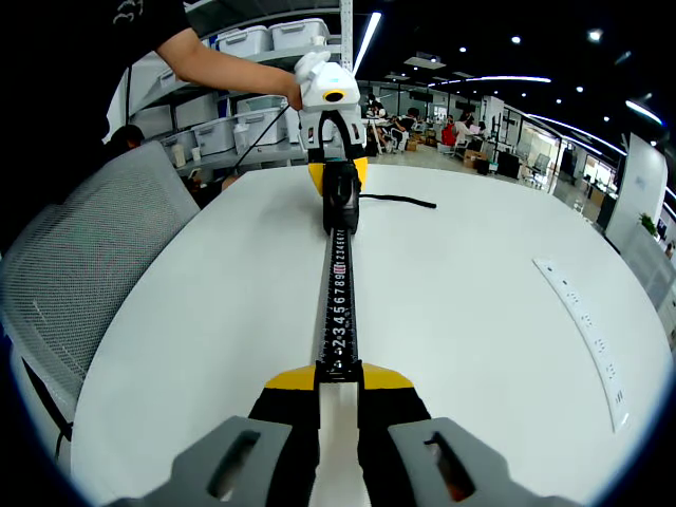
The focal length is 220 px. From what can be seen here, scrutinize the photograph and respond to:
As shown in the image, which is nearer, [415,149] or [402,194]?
[402,194]

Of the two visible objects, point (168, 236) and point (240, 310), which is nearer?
point (240, 310)

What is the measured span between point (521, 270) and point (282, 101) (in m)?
1.505

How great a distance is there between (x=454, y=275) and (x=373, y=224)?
13.7 centimetres

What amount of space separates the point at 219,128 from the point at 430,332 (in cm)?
156.1

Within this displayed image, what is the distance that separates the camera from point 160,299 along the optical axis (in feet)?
0.634

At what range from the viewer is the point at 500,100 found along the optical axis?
359.3 centimetres

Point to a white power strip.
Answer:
[592,333]

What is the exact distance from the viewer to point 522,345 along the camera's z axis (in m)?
0.149

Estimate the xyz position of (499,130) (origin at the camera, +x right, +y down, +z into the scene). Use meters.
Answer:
(3.483, -2.925, 3.417)

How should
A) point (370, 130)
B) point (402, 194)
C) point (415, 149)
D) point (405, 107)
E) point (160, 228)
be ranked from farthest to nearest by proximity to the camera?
1. point (405, 107)
2. point (415, 149)
3. point (370, 130)
4. point (402, 194)
5. point (160, 228)

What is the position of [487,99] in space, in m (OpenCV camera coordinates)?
(3.842, -4.299, 3.796)

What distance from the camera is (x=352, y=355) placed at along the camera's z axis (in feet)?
0.398

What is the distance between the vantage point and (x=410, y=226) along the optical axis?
31.3 centimetres

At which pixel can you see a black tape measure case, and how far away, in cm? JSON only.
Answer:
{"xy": [340, 192], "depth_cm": 25.0}

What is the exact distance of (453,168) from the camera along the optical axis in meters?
3.460

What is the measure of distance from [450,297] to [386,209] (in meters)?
0.198

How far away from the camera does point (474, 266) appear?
0.790 feet

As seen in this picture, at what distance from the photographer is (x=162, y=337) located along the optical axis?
0.156m
